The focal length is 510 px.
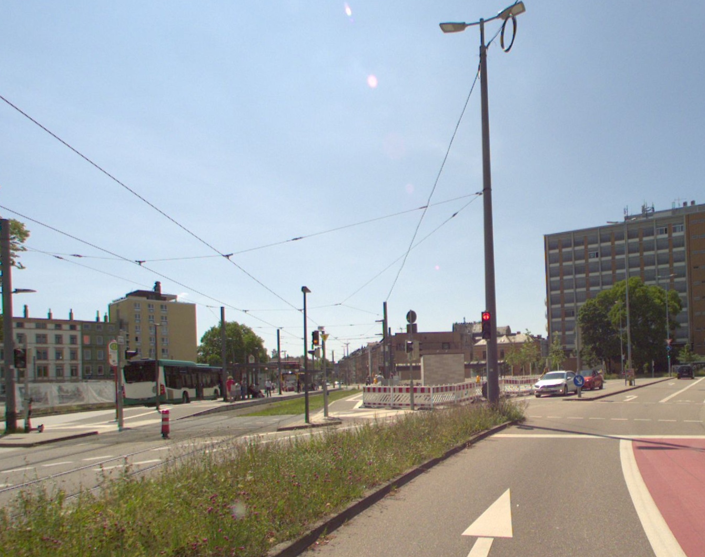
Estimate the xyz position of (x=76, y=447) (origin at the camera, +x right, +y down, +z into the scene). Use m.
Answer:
(-7.16, 4.55, 15.16)

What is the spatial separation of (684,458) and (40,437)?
60.0 ft

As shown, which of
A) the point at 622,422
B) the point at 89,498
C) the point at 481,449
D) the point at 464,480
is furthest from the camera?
the point at 622,422

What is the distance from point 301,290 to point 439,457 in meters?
11.1

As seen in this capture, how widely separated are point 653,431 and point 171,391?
107 ft

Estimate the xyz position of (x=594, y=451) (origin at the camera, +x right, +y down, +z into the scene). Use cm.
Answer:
(449, 310, 850)

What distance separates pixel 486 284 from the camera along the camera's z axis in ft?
49.2

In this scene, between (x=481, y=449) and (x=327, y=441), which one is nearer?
(x=327, y=441)

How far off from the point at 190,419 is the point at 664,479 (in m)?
22.7

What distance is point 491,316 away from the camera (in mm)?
14679

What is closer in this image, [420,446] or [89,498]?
[89,498]

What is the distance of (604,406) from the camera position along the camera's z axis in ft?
60.6

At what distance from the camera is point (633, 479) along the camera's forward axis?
598 centimetres

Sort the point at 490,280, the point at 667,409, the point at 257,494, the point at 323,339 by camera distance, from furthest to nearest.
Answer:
the point at 323,339, the point at 667,409, the point at 490,280, the point at 257,494

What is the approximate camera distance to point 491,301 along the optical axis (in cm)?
1485

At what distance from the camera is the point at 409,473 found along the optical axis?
705 centimetres

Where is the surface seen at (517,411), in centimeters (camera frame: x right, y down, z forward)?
(487, 379, 1411)

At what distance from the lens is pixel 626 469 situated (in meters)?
6.74

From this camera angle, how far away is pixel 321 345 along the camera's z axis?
21586 millimetres

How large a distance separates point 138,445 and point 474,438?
9.29 m

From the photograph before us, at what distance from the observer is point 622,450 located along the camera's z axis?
27.5 feet

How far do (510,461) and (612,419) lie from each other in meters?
7.95

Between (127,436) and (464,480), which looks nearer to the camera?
(464,480)
